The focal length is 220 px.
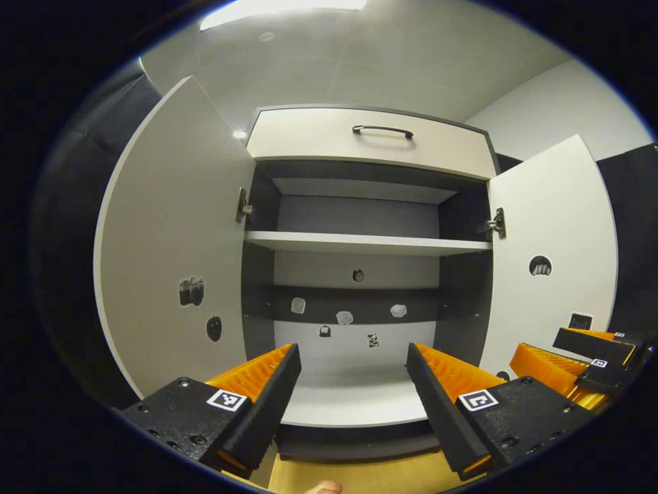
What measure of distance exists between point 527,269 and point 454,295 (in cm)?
27.1

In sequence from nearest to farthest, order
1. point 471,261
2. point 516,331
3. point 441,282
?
point 516,331
point 471,261
point 441,282

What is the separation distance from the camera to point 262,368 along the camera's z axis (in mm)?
107

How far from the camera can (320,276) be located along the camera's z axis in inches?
24.15

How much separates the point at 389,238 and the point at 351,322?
36.0cm

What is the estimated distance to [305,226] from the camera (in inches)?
24.53

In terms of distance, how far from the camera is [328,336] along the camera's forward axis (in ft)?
1.93

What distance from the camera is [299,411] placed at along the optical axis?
37.1cm

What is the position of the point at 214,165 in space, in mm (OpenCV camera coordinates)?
(-141, -110, 222)

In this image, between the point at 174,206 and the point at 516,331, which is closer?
the point at 174,206

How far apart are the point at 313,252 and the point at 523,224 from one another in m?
0.52

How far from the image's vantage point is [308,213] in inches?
24.69

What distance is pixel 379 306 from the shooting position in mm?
588

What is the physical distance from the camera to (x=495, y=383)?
0.209ft

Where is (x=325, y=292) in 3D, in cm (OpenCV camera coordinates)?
(-1.2, 14.6, 60.6)

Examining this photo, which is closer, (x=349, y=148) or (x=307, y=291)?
(x=349, y=148)

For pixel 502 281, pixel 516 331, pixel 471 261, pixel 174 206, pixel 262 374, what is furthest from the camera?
pixel 471 261

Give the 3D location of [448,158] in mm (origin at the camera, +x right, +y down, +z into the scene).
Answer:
(216, -191, 332)

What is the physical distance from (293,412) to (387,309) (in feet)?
1.35

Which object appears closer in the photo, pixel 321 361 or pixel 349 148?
pixel 349 148

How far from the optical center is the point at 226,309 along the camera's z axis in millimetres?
275

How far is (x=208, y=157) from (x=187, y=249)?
0.12 meters

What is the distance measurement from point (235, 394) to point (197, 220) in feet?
0.66
